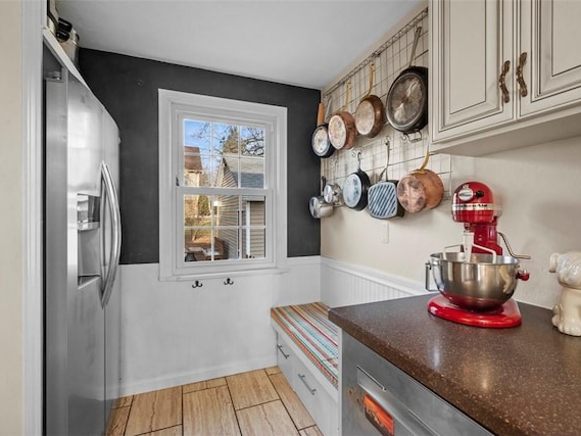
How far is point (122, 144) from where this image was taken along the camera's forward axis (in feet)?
7.19

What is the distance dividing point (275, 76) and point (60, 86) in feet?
5.42

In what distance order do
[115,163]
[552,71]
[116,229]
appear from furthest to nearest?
[115,163]
[116,229]
[552,71]

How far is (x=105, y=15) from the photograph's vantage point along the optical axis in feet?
5.86

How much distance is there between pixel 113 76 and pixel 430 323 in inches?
97.8

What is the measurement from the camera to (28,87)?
1.11 meters

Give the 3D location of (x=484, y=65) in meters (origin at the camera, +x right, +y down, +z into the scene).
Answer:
(0.63, -0.50, 0.97)

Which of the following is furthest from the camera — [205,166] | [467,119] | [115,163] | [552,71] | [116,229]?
[205,166]

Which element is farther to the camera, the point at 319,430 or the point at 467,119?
the point at 319,430

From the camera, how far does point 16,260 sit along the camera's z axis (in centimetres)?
111

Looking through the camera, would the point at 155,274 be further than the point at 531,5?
Yes

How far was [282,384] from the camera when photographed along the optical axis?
7.53 ft

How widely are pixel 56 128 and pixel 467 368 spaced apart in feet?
5.04

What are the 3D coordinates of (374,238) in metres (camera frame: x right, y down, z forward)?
(0.58, 0.14, 2.06)

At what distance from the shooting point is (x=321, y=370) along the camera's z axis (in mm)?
1672

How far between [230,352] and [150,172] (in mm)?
1548

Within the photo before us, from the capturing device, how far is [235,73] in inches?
96.5

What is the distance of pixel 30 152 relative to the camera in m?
1.12

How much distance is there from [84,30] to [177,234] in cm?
143

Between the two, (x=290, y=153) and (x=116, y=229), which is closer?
(x=116, y=229)

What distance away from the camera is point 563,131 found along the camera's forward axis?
0.95m

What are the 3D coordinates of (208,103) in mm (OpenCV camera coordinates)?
(-640, -901, 2400)

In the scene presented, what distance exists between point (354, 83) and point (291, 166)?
2.75 ft
